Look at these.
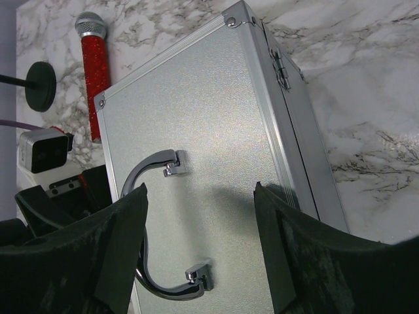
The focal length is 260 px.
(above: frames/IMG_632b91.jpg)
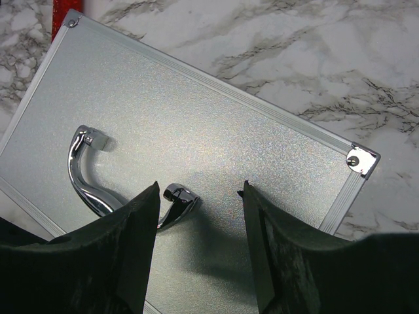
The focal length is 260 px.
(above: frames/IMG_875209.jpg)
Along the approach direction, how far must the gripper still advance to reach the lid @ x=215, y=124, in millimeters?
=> 38 mm.
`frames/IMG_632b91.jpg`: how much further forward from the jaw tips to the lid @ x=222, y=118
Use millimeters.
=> 45 mm.
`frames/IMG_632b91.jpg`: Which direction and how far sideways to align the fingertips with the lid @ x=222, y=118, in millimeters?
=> Right: 14 mm.
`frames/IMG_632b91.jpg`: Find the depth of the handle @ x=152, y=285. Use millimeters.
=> 157 mm.
